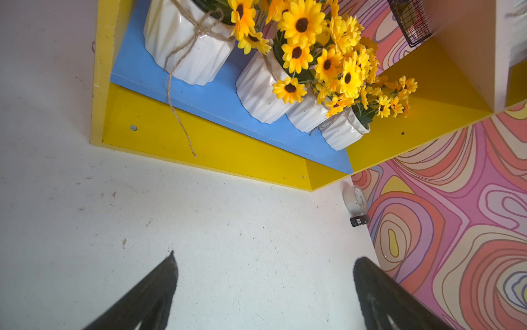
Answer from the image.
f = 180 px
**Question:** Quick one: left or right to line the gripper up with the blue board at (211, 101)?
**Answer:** Left

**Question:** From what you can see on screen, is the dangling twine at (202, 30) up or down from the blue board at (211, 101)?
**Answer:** Up

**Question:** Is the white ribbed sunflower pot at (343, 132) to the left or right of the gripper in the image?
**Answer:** Right

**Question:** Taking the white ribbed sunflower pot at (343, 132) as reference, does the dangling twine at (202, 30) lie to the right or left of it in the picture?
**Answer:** Left

